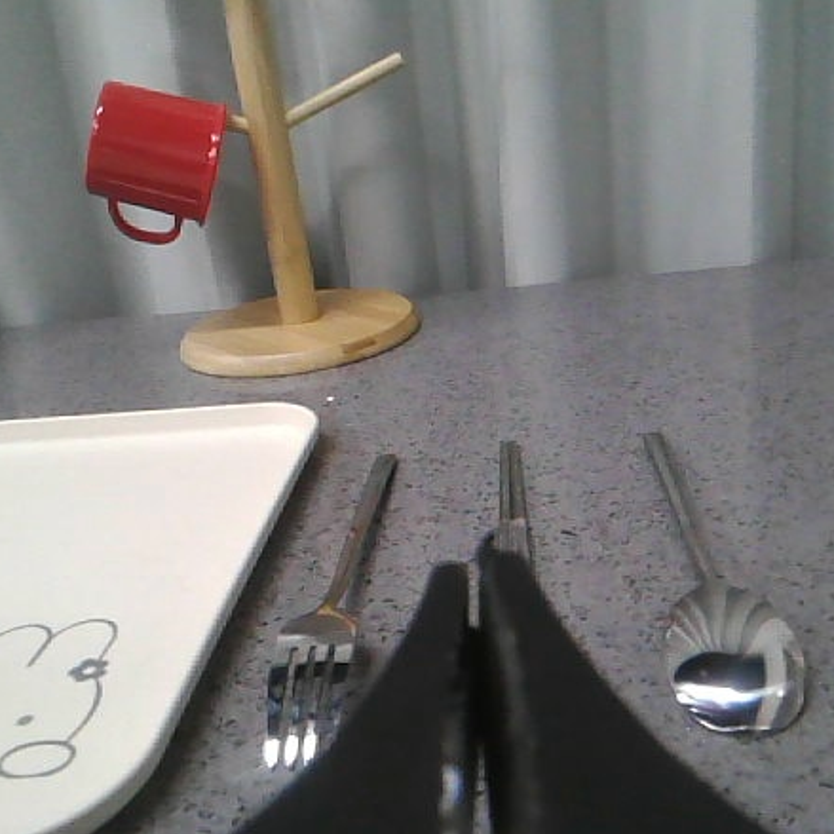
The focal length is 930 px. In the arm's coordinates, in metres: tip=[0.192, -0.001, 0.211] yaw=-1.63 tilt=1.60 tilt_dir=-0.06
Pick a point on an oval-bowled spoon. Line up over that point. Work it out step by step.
Oval-bowled spoon: pixel (738, 669)
Where the gripper would land: below the picture
Error right in the picture ≈ 0.059 m
Error up in the picture ≈ 0.114 m
Picture right, in the arm's axes = (cos(yaw), sin(yaw)) = (cos(-1.63), sin(-1.63)) = (-0.059, -0.998)
Picture up, in the arm's axes = (-sin(yaw), cos(yaw)) = (0.998, -0.059)
Move = error right × picture right + error up × picture up = 0.059 × (-0.059, -0.998) + 0.114 × (0.998, -0.059) = (0.110, -0.066) m
New position = tip + move = (0.192, -0.001) + (0.110, -0.066) = (0.302, -0.067) m
Distance to move = √(0.110² + (-0.066)²) = 0.128 m
Lined up before the move (within 0.02 m)? 0.128 ≥ 0.02, so no
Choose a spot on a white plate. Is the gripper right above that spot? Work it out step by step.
White plate: pixel (57, 565)
Where the gripper would land: below the picture
Error right in the picture ≈ -0.168 m
Error up in the picture ≈ 0.210 m
Picture right, in the arm's axes = (cos(yaw), sin(yaw)) = (cos(-1.63), sin(-1.63)) = (-0.059, -0.998)
Picture up, in the arm's axes = (-sin(yaw), cos(yaw)) = (0.998, -0.059)
Move = error right × picture right + error up × picture up = -0.168 × (-0.059, -0.998) + 0.210 × (0.998, -0.059) = (0.219, 0.155) m
New position = tip + move = (0.192, -0.001) + (0.219, 0.155) = (0.411, 0.154) m
Distance to move = √(0.219² + 0.155²) = 0.268 m
Lined up (within 0.02 m)? 0.268 ≥ 0.02, so no
